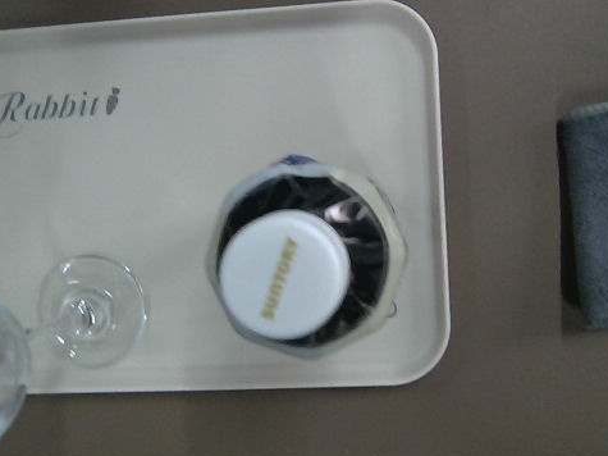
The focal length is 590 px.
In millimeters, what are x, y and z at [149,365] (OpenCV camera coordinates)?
(-93, 83, 364)

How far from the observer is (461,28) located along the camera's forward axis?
33.4 cm

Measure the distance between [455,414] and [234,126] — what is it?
0.696 ft

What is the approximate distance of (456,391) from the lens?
0.34 metres

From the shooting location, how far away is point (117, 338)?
1.195 ft

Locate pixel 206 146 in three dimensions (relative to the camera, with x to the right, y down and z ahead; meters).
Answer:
(-0.058, -0.049, 0.354)

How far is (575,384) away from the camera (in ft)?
1.11

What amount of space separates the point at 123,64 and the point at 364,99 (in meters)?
0.15

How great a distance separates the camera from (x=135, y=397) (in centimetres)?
36.8

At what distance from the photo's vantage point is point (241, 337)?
35.6 cm

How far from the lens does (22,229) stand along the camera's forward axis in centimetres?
37.0

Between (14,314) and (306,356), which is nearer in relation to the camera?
(306,356)

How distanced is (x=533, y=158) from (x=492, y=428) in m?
0.16

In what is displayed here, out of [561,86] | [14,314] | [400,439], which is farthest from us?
[14,314]

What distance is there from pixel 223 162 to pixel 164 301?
91mm

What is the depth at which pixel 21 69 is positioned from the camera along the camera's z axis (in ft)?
1.20

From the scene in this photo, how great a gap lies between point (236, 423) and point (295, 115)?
187mm

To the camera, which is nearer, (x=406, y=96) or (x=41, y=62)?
(x=406, y=96)

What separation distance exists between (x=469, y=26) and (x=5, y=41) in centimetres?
27.9

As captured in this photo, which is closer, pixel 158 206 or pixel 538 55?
pixel 538 55

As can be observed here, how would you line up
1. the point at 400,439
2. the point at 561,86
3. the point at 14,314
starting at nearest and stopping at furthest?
the point at 561,86, the point at 400,439, the point at 14,314

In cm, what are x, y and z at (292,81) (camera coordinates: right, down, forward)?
(-0.7, -8.6, 34.6)

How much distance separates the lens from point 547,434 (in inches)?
13.40
